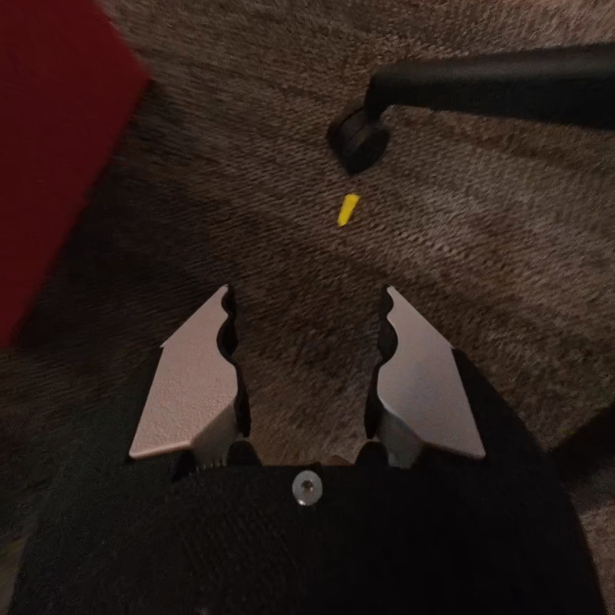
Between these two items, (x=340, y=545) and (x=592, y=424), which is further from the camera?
(x=592, y=424)

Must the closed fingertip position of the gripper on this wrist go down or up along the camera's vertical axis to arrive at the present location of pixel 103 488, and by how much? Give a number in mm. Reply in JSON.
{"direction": "down", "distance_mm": 51}

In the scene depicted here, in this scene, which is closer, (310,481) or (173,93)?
(310,481)

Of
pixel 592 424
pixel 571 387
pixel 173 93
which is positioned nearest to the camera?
pixel 592 424

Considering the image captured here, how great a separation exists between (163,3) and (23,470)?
0.670 meters

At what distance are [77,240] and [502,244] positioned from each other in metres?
0.550

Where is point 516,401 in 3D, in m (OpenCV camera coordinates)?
(0.235, 0.106, 0.291)

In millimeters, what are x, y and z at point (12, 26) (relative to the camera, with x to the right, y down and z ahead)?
(-253, -241, 221)

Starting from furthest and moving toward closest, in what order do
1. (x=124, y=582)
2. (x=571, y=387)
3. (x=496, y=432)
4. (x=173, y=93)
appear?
1. (x=173, y=93)
2. (x=571, y=387)
3. (x=496, y=432)
4. (x=124, y=582)

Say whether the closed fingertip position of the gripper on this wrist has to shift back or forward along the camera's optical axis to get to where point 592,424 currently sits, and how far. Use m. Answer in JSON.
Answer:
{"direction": "forward", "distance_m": 0.032}

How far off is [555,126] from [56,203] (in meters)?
0.622

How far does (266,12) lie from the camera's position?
0.366m

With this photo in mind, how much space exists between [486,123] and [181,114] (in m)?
0.406

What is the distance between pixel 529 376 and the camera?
29.2cm

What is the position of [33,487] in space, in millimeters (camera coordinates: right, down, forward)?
(-337, 221, 318)

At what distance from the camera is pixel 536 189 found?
31.2cm

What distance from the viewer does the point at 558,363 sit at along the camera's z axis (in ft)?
0.956

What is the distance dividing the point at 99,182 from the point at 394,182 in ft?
1.319

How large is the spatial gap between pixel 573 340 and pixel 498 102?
0.266 metres

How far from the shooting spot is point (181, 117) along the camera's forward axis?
0.361 m

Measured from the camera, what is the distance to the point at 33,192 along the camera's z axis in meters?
0.290

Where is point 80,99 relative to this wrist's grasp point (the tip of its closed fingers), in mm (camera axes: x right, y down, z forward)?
(-258, -223, 141)

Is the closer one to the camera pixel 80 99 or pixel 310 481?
pixel 310 481

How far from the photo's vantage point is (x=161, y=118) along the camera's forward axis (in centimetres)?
36.3

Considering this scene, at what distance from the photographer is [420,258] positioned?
1.035 feet

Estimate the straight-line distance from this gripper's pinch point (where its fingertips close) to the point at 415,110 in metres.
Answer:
0.332

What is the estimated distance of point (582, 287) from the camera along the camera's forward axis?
29.7cm
